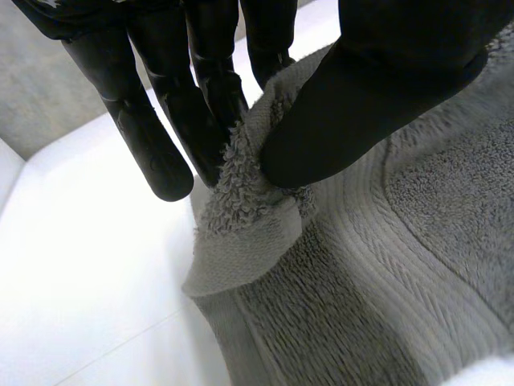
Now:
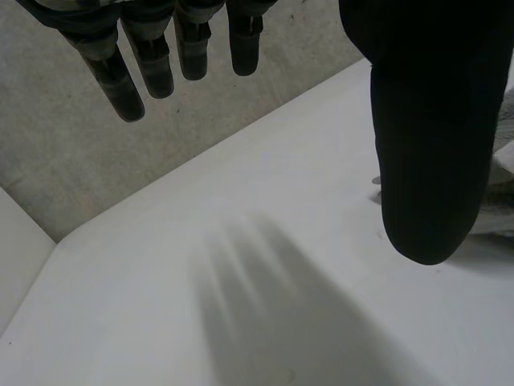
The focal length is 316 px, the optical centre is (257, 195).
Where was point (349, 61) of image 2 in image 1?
out of view
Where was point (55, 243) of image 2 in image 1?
[24, 160]
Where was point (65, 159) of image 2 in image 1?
[26, 66]
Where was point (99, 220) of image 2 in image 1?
[72, 138]
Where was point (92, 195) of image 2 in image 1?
[62, 110]
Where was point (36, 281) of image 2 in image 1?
[9, 197]
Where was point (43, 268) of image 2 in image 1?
[15, 185]
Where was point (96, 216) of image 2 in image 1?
[68, 134]
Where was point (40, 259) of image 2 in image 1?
[10, 176]
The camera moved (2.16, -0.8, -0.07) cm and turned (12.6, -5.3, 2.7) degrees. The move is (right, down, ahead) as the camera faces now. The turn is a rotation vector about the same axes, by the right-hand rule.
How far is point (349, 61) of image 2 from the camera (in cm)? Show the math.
Match in image 1: out of view, so can't triangulate
Depth by eye ≈ 73.1 cm
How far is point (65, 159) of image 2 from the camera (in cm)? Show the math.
Match in image 1: (26, 66)
Lens distortion: small
With the camera's turn undone = (26, 66) rotated by (-12.6, 5.3, -2.7) degrees = (76, 155)
Parallax in x = 76 - 65 = 11 px
Pixels from centre = 76 - 257 = -181 px
Depth = (focal length * move right - pixels from centre * move ahead) / parallax = (316 * 2.16 - (-181) * (-0.07)) / 11 = (682.56 - 12.67) / 11 = 669.89 / 11 = 60.9 cm
